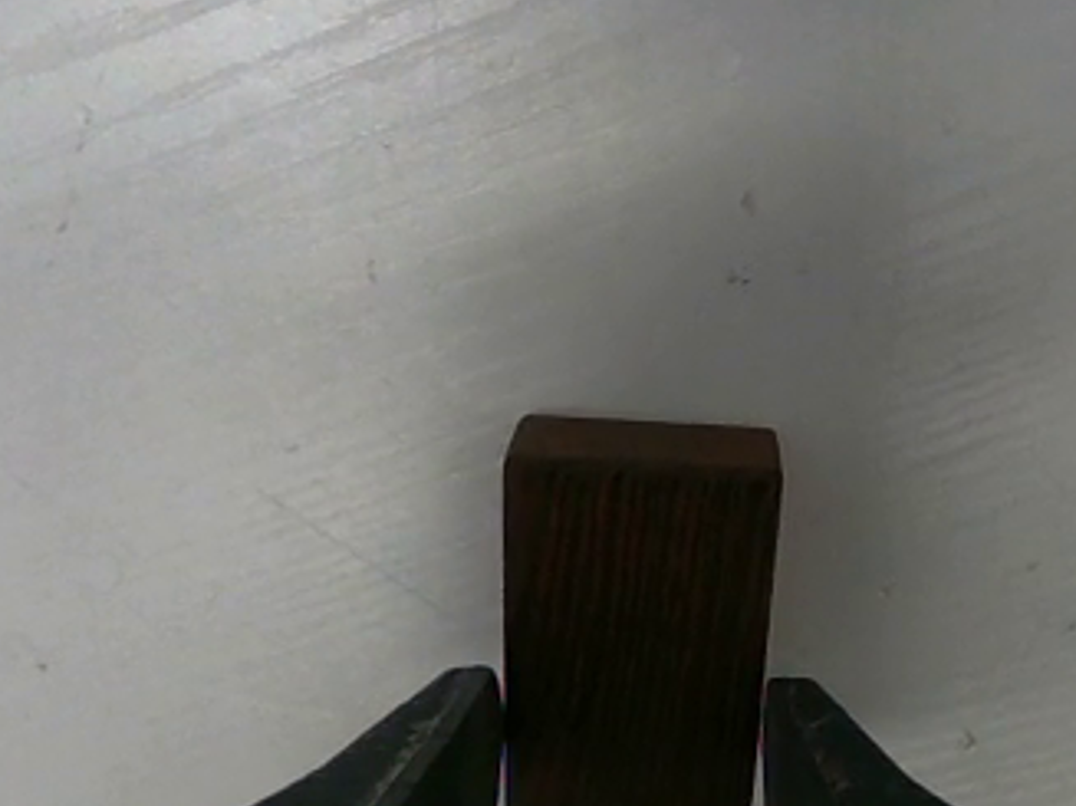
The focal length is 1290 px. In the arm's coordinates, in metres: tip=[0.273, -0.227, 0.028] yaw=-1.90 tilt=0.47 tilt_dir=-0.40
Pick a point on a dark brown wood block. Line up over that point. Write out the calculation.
Dark brown wood block: at (636, 524)
Spot straight below the gripper: (631, 699)
Offset right in the image ≈ 0.001 m
Offset up in the image ≈ 0.025 m
Image right, in the arm's axes = (cos(yaw), sin(yaw)) = (cos(-1.90), sin(-1.90)) = (-0.323, -0.946)
Image up, in the arm's axes = (-sin(yaw), cos(yaw)) = (0.946, -0.323)
Move = offset right × image right + offset up × image up = 0.001 × (-0.323, -0.946) + 0.025 × (0.946, -0.323) = (0.023, -0.009) m
Goal = tip + move = (0.273, -0.227) + (0.023, -0.009) = (0.296, -0.236) m
Length of the move = √(0.023² + (-0.009)²) = 0.025 m
Lined up to begin with (within 0.02 m)? 0.025 ≥ 0.02, so no
